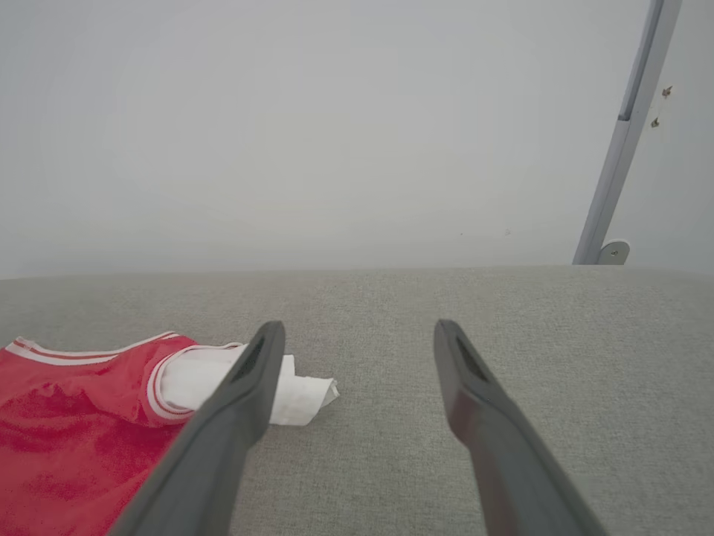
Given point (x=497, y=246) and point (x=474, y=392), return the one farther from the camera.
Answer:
Point (x=497, y=246) is more distant.
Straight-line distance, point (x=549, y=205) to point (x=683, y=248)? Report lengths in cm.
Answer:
About 26.6 centimetres.
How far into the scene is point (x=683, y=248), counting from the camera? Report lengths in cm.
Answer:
Depth: 56.7 centimetres.
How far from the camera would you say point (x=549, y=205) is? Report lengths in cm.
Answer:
49.5 centimetres or so.
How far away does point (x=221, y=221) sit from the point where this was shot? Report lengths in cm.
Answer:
It's 52.6 centimetres away.
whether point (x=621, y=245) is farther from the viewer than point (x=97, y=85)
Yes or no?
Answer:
Yes.
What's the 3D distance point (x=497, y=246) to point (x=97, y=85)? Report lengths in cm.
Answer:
Estimated: 56.1 centimetres.
